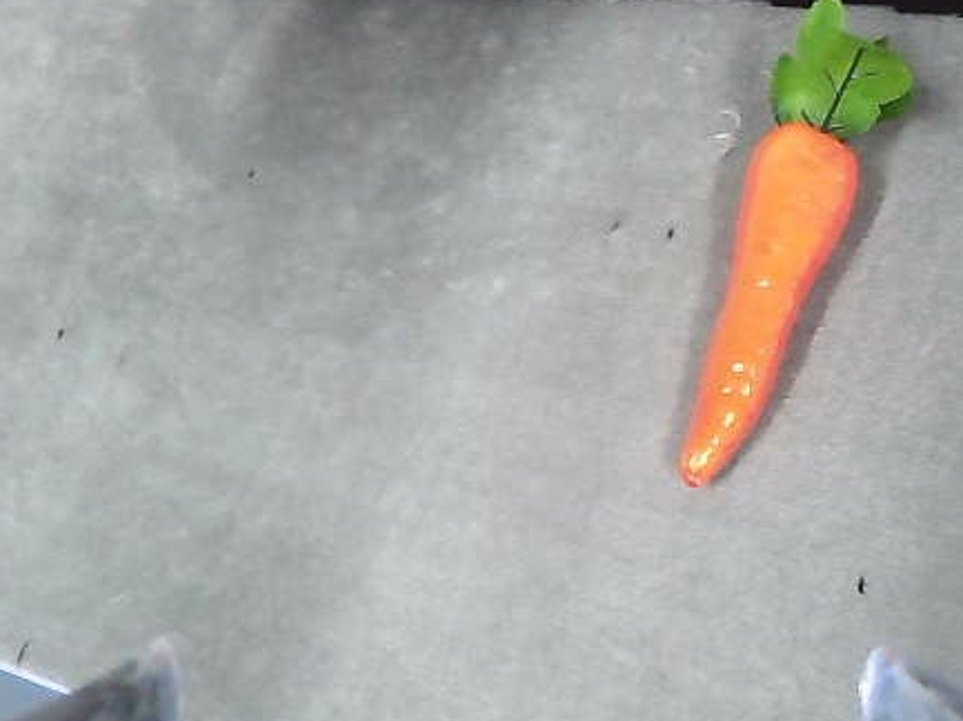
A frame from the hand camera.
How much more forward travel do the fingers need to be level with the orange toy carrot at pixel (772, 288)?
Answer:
~249 mm.
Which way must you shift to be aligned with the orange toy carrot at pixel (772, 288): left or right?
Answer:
Right.
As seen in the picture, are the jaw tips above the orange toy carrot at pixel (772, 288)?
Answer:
No.
